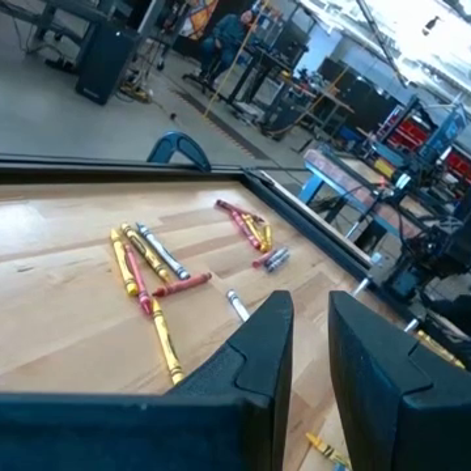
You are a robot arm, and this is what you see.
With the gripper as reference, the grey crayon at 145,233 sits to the left.
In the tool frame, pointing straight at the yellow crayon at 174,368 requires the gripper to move down.
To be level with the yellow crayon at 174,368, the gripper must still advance 18 centimeters.
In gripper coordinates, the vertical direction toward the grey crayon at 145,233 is down.
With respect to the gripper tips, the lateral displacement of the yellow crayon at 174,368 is 9 centimeters to the left.
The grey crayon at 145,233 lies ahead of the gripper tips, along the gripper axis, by 34 centimeters.
